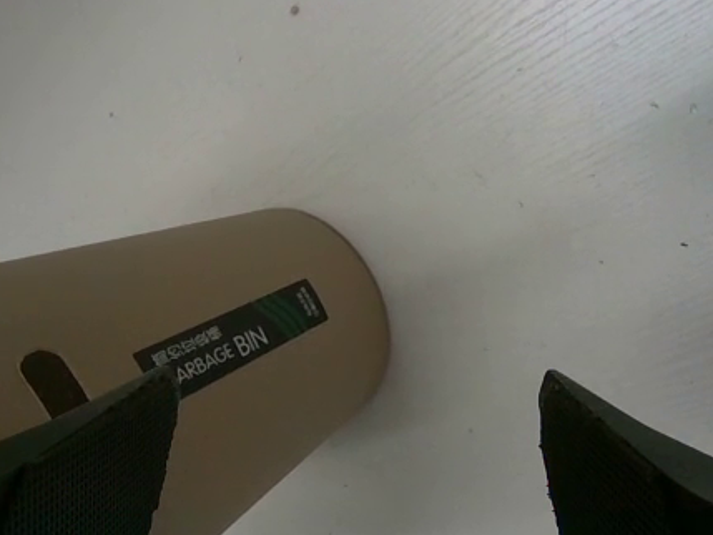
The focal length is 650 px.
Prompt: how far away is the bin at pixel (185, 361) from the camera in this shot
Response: Depth: 11.6 inches.

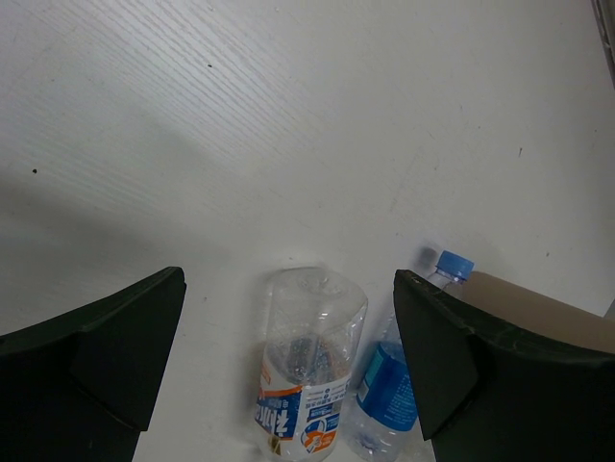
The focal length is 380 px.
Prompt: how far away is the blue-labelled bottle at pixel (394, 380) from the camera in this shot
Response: Depth: 14.2 inches.

